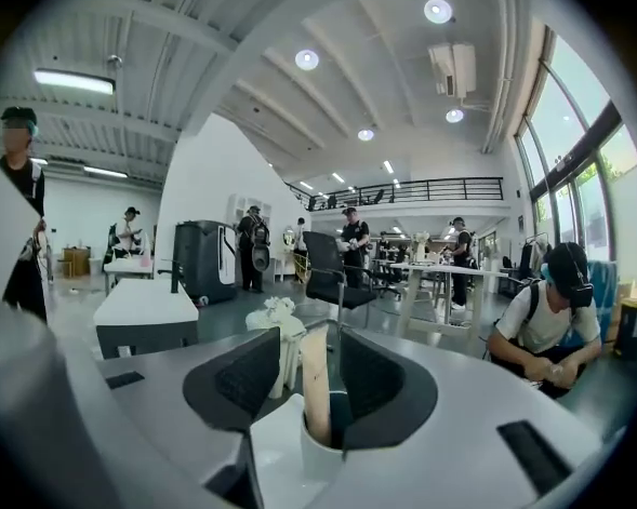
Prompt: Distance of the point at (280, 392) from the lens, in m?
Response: Around 0.689 meters

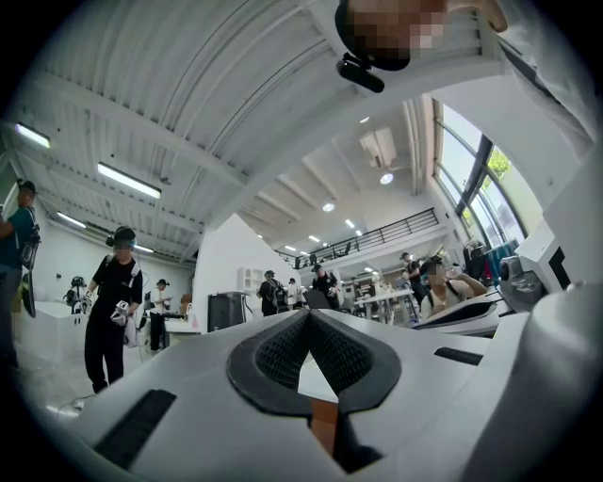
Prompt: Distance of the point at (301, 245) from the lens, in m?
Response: Around 8.972 meters

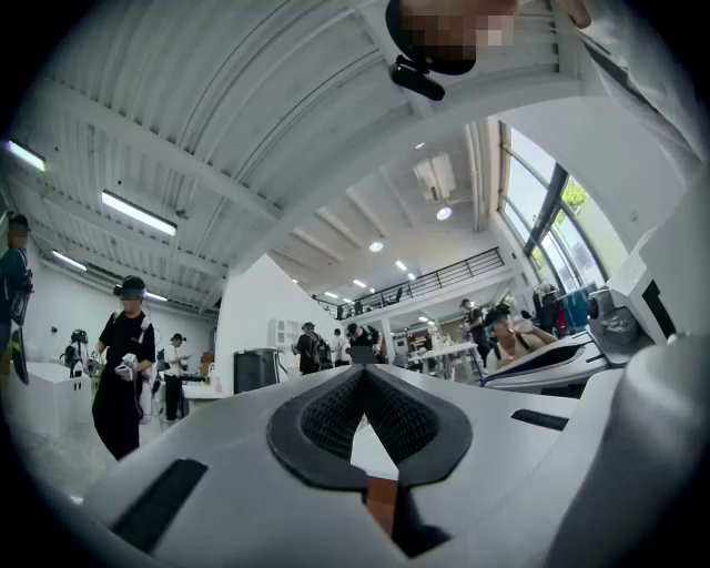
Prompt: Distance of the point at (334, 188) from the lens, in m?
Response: Around 1.480 meters

